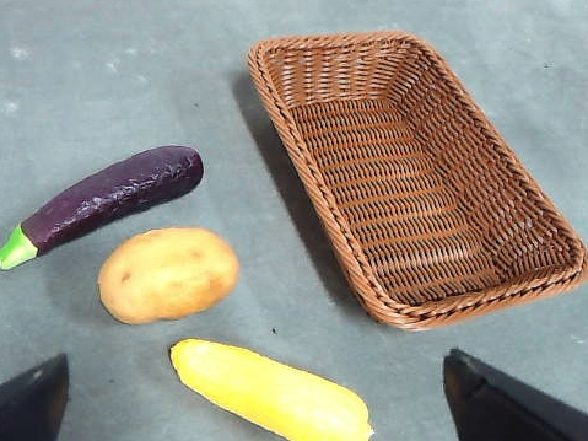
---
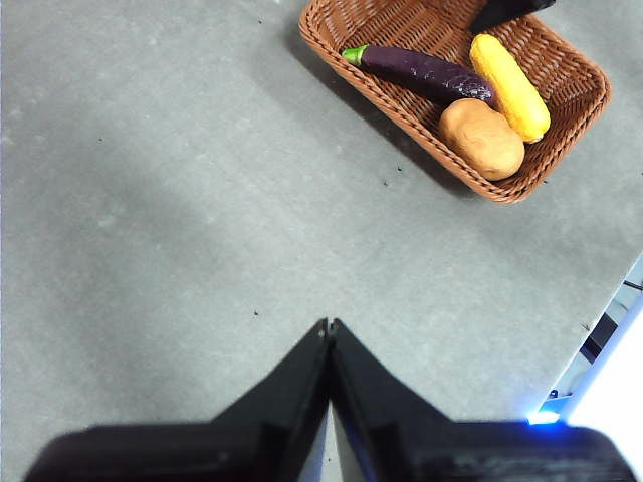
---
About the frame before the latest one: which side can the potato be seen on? left
